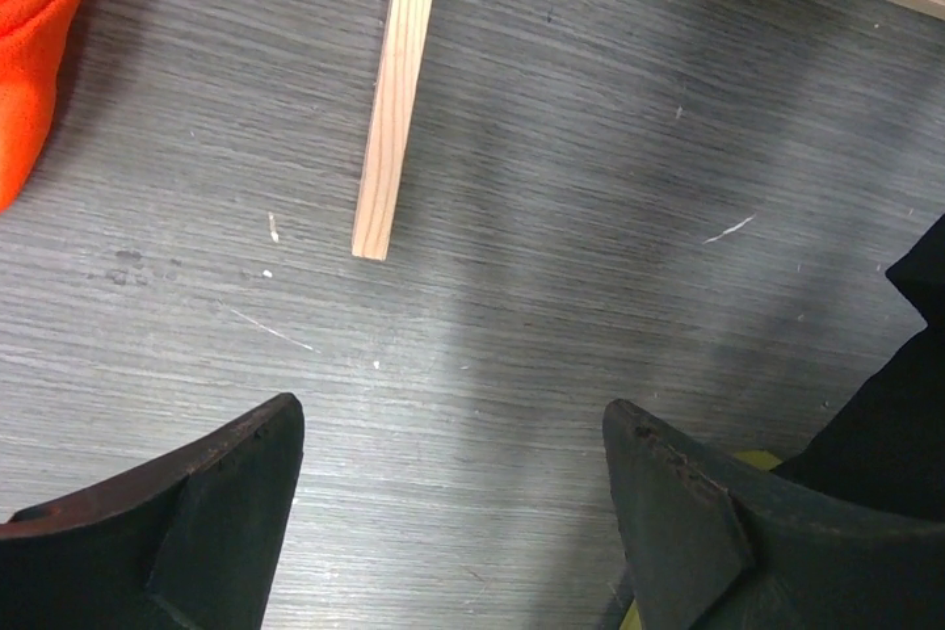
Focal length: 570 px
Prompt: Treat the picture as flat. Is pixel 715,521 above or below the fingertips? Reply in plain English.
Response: Pixel 715,521 appears below the fingertips in the picture.

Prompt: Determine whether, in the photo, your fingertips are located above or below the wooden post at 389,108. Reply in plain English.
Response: In the photo, the fingertips are below the wooden post at 389,108.

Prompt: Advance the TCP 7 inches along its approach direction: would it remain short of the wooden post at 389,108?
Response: nope

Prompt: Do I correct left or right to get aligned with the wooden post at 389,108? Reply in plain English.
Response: Hmm, left.

